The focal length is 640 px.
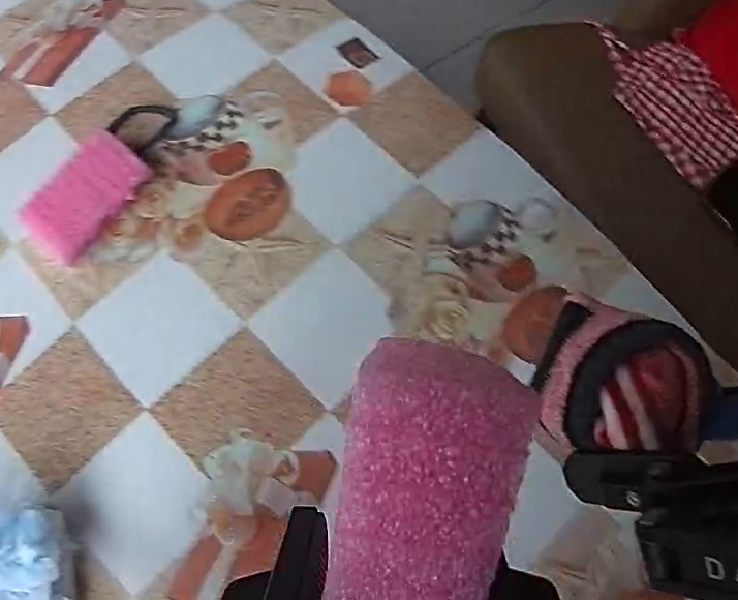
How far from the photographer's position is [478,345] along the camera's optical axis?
331 millimetres

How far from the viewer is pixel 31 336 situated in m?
0.30

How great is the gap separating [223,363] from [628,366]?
0.648 ft

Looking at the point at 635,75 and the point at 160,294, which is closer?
the point at 160,294

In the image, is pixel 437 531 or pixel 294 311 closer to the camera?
pixel 437 531

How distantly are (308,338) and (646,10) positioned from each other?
57.5 cm

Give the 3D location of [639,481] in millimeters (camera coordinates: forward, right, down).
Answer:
(154, 73, 47)

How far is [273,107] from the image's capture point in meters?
0.37

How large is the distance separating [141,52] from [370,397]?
37.3 centimetres

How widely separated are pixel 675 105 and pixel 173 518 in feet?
1.92

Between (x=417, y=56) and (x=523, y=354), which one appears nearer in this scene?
(x=523, y=354)

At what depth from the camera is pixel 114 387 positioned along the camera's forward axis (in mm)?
293

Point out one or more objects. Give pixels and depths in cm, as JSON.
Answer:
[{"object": "pink foam block", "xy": [419, 551], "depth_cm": 8.1}]

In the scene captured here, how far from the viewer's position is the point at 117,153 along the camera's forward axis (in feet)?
1.04

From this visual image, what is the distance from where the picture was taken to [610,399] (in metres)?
0.17

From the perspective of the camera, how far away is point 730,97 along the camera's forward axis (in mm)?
603

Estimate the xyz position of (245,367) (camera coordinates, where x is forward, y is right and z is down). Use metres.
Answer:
(0.306, -0.061, 0.033)

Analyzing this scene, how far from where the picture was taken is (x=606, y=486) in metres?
0.17
